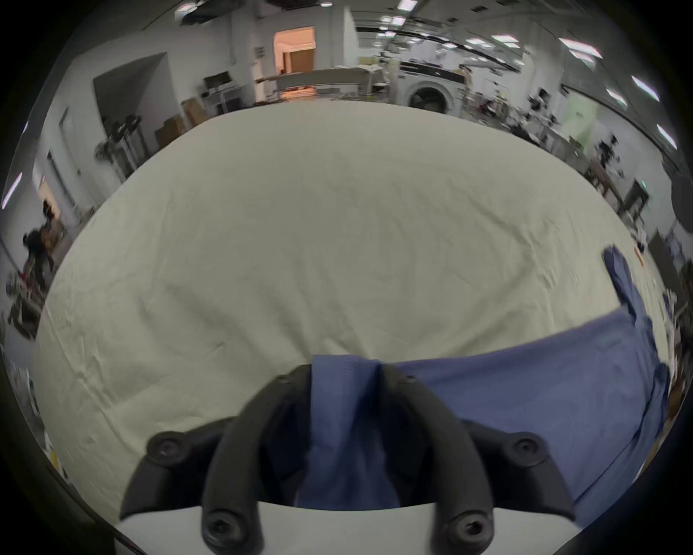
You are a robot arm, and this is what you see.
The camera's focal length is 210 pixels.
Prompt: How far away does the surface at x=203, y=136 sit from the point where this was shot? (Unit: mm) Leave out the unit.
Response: 409

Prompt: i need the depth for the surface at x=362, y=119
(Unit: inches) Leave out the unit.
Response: 15.1

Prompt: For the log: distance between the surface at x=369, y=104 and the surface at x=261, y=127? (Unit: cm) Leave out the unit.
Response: 40.5

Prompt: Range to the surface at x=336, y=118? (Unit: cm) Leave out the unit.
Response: 39.3

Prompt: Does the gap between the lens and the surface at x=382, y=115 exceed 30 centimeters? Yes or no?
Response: yes

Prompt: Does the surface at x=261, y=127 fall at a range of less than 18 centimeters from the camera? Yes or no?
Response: no

